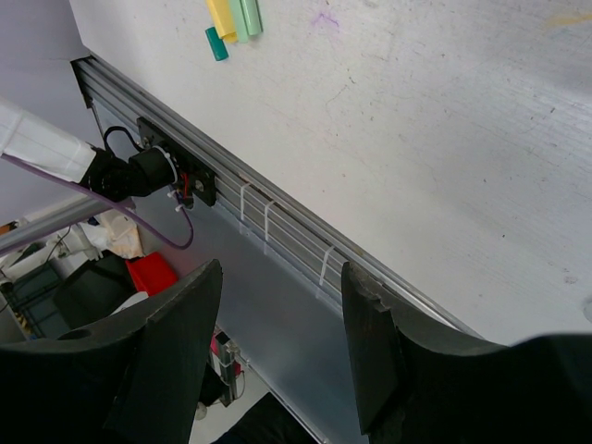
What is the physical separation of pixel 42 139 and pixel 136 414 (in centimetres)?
47.4

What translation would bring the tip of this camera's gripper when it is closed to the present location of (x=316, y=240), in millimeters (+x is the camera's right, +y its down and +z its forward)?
(31, -2, 278)

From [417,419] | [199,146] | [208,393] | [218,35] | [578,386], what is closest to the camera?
[578,386]

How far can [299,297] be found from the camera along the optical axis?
0.524 meters

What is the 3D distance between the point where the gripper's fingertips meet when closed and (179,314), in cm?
5.8

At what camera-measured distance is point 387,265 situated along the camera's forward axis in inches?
14.06

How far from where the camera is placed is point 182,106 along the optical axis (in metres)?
0.486

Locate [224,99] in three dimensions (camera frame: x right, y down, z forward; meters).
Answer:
(-0.082, -0.146, 0.411)

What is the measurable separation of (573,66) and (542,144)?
43 millimetres

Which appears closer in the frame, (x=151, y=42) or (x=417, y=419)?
(x=417, y=419)

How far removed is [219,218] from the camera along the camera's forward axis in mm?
584

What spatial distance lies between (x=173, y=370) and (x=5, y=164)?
0.806 m

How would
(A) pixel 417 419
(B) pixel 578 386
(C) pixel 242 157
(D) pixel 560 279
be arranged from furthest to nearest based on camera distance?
1. (C) pixel 242 157
2. (D) pixel 560 279
3. (A) pixel 417 419
4. (B) pixel 578 386

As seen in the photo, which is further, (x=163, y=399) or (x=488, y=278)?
(x=488, y=278)

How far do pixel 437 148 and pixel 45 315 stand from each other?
2.851 m

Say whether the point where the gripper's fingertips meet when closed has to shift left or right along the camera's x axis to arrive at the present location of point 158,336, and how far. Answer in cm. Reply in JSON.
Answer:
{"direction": "left", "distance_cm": 2.6}

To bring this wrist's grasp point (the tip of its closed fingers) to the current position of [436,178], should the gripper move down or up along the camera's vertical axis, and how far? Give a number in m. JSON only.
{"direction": "up", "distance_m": 0.053}

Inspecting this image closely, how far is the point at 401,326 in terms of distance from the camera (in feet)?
0.271

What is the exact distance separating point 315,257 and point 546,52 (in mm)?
307

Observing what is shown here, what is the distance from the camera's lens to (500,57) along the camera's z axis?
20.3 cm

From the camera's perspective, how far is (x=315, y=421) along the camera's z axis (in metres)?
0.748

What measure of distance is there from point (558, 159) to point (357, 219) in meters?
0.175

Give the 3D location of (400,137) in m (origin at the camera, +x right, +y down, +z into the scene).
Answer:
(0.080, -0.068, 0.275)

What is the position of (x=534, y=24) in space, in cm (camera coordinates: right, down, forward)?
(12.3, -10.5, 18.6)

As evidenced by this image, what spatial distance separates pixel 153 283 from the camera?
2.924 ft

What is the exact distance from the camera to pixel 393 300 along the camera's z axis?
0.336ft

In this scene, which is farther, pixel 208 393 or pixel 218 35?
pixel 208 393
